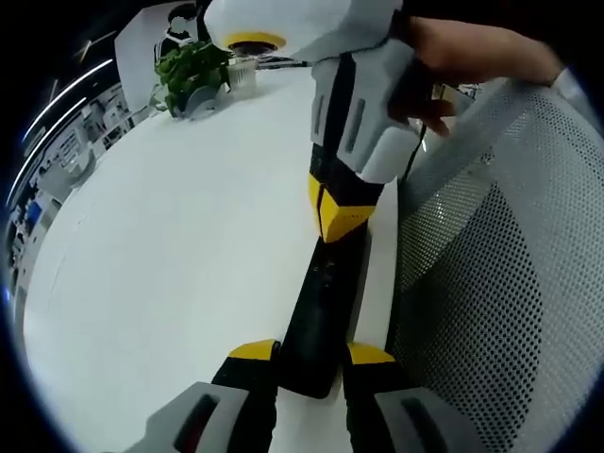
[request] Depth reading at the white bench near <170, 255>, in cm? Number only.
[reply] 16.2
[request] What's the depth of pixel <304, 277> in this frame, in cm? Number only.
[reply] 15.2
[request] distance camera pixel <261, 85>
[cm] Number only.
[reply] 57.2
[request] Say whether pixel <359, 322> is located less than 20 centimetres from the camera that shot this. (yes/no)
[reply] yes
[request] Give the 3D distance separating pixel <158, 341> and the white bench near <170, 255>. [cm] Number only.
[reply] 8.6
